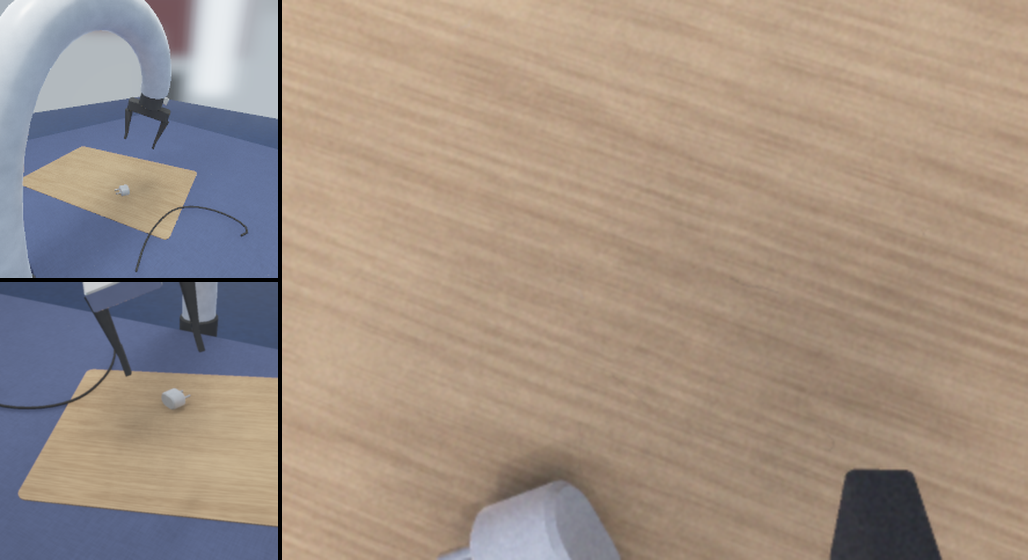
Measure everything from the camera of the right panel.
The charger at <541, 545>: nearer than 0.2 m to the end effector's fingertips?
yes
